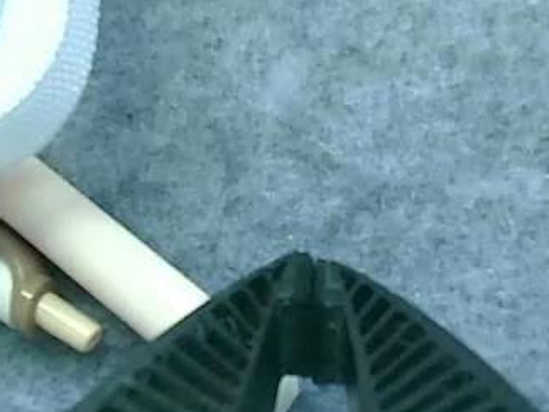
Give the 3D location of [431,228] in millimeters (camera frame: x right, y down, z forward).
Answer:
(28, 4, 135)

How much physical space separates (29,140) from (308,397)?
0.063 m

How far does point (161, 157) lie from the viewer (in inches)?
5.79

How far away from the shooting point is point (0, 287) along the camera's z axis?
14.1 centimetres

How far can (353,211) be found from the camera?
13.8cm

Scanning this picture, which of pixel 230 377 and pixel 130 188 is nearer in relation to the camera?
pixel 230 377

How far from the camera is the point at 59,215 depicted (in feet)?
0.459

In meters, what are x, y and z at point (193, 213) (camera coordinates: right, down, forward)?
(-0.015, 0.001, 0.145)

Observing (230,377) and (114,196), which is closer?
(230,377)

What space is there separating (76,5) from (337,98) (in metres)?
0.049

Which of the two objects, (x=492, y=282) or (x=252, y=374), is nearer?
(x=252, y=374)

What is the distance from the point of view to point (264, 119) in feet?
0.471

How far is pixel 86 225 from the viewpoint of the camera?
0.140 metres

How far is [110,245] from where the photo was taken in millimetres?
138

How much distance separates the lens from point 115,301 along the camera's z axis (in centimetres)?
13.8

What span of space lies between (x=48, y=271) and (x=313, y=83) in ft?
0.193

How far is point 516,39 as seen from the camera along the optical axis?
0.441 ft

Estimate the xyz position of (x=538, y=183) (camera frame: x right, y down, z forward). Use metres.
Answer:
(0.047, -0.004, 0.132)

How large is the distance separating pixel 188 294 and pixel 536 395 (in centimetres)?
6.2

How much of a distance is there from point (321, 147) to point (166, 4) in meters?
0.042

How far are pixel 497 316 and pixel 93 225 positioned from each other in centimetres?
7.2
